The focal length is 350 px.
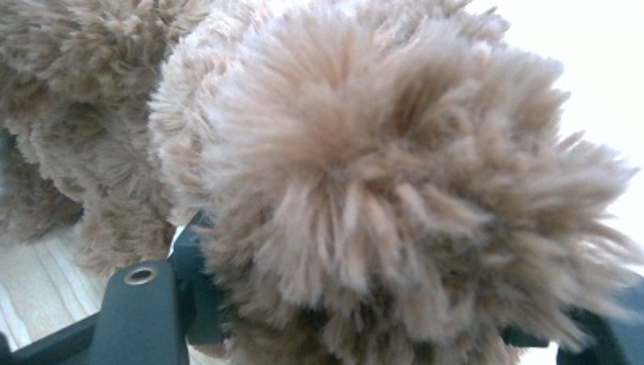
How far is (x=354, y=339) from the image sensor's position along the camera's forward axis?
0.208 feet

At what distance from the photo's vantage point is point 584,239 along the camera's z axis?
0.060 metres

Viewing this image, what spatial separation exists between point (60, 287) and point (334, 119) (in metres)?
0.187

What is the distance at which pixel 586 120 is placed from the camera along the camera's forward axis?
0.644 feet

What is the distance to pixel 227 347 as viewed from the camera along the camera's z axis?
7.5 centimetres

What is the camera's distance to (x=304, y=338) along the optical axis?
0.069 m

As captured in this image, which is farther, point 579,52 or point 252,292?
point 579,52

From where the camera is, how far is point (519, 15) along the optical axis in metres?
0.300

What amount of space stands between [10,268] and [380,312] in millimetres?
227

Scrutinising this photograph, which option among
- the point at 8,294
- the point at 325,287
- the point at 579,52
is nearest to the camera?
the point at 325,287

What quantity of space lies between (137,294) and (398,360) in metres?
0.048

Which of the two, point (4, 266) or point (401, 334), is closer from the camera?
point (401, 334)

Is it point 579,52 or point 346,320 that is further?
point 579,52

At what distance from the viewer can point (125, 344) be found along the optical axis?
0.052m

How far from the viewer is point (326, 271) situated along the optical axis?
0.060 m

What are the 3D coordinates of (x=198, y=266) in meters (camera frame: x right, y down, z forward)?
(-0.026, 0.018, 0.074)

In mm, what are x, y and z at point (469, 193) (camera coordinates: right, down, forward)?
(25, 2, 59)

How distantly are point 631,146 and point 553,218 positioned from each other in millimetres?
169

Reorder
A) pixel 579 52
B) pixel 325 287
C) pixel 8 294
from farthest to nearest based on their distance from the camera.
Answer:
1. pixel 579 52
2. pixel 8 294
3. pixel 325 287

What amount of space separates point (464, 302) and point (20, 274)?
0.756 ft

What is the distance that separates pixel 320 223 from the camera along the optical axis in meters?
0.062

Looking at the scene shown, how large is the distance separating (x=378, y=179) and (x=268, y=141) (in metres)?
0.023

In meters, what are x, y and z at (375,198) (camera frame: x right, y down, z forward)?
(0.009, 0.003, 0.061)
